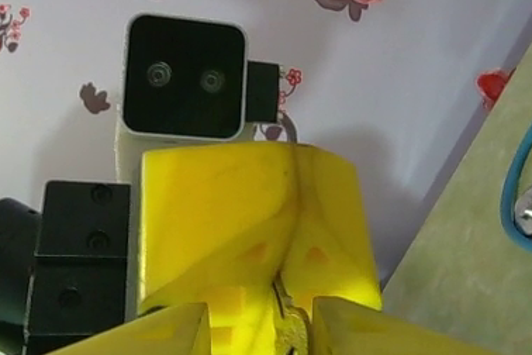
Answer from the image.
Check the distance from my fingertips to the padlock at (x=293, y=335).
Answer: 0.3 in in a straight line.
